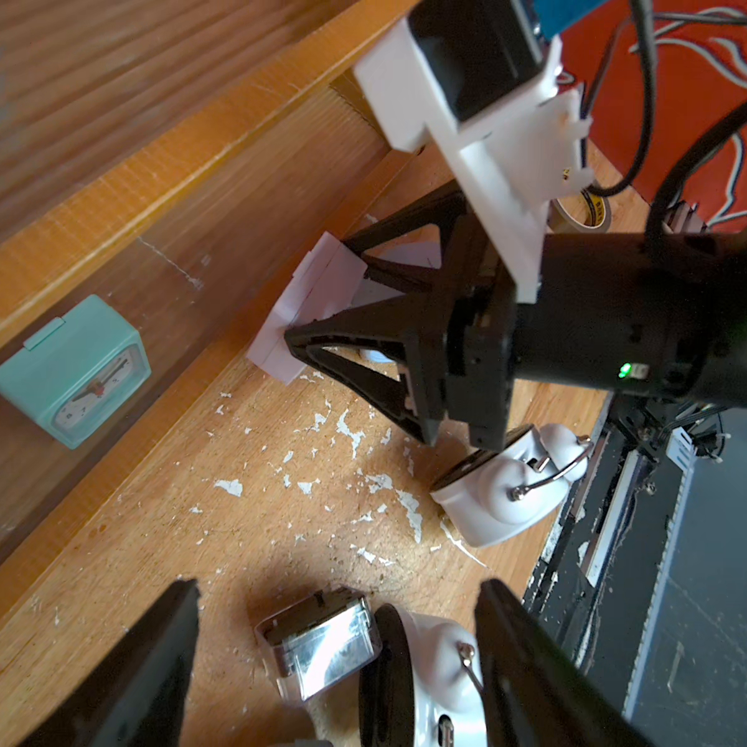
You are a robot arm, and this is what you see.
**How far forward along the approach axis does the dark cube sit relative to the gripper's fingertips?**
About 70 millimeters.

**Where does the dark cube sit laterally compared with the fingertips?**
6 millimeters left.

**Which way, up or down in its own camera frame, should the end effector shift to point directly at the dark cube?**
Down.

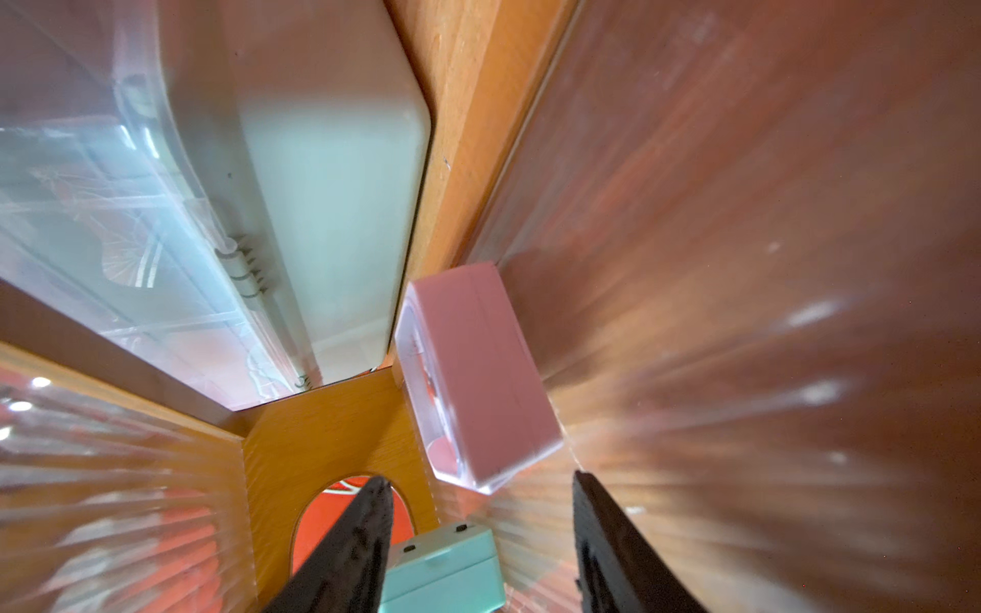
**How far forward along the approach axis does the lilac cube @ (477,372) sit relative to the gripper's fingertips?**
About 17 millimeters.

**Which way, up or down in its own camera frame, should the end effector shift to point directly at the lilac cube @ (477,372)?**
Up.

